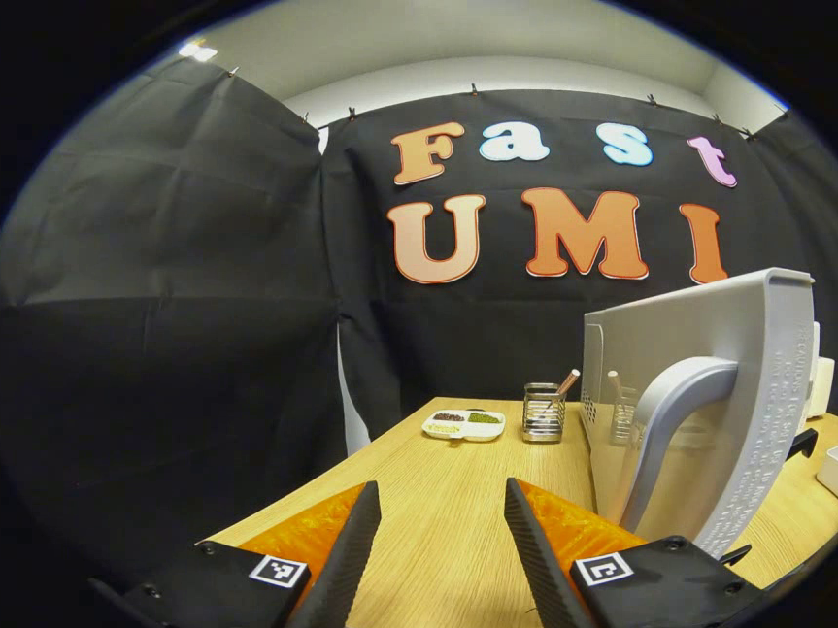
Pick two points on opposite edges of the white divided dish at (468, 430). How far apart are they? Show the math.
Actual size ≈ 16.9 cm
Edge pixels: (423, 423), (504, 427)
Size in the image = √((504 − 423)² + (427 − 423)²) = 81 px
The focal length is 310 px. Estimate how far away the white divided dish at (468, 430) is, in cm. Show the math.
Distance from the camera = focal length × actual size ÷ size in the image = 310 × 16.9 ÷ 81 = 64.7 cm
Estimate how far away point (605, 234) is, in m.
0.726
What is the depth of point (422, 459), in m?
0.489
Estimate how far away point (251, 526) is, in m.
0.242
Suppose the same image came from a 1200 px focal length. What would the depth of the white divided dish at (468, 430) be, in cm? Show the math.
Distance from the camera = focal length × actual size ÷ size in the image = 1200 × 16.9 ÷ 81 = 250.4 cm
